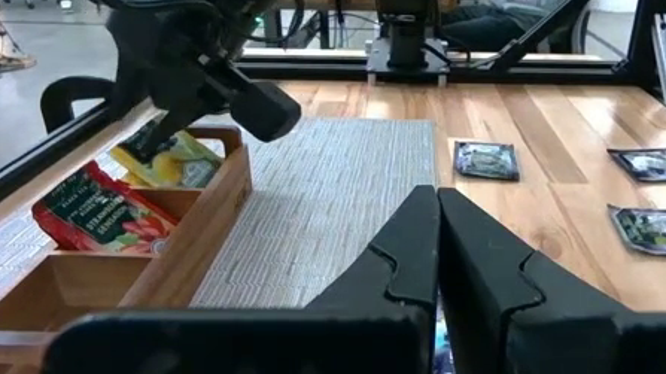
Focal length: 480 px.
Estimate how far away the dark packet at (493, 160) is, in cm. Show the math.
Physical size ≈ 6.6 cm
Edge pixels: (454, 158), (516, 162)
Apparent size = √((516 − 454)² + (162 − 158)²) = 62 px
Distance = focal length × physical size / apparent size = 480 × 6.6 / 62 = 51.1 cm
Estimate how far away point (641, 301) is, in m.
0.326
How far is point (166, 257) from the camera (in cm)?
28.5
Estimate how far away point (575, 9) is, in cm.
71.5
